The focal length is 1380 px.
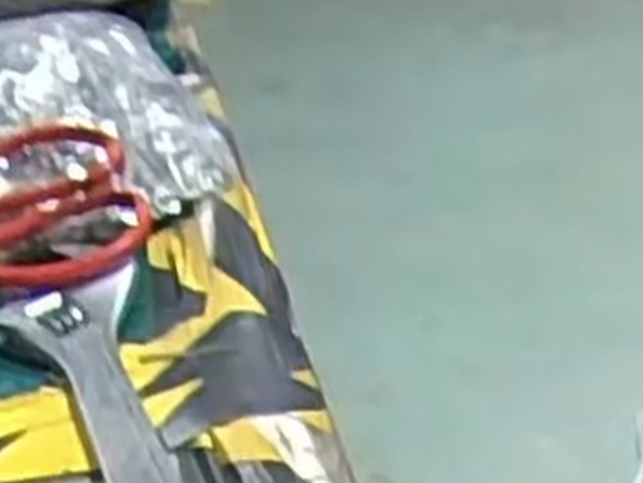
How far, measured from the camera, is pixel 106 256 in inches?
28.16

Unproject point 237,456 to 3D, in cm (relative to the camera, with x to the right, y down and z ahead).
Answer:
(-3.4, 8.8, 57.0)

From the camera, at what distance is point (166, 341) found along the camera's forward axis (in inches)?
25.63

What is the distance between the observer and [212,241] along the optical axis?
2.345 ft

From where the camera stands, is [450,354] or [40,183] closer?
[40,183]

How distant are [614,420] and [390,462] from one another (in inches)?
12.00

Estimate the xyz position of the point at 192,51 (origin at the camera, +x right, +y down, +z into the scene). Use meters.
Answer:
(-0.091, -0.135, 1.011)

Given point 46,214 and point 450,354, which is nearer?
point 46,214

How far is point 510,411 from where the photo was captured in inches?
67.73

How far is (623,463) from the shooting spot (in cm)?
164.7

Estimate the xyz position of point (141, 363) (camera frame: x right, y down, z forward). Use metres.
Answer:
(-0.083, 0.057, 0.647)

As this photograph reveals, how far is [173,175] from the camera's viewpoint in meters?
0.762

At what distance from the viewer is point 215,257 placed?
70.1 cm

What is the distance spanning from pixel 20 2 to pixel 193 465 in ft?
1.530

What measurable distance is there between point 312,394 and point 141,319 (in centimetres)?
9.6

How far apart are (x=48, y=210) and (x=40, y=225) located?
1.1 centimetres

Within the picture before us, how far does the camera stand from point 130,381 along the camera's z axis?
25.07 inches

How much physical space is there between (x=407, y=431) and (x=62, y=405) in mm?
1078

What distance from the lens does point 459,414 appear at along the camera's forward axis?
5.576ft

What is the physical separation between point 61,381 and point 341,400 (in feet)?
3.768
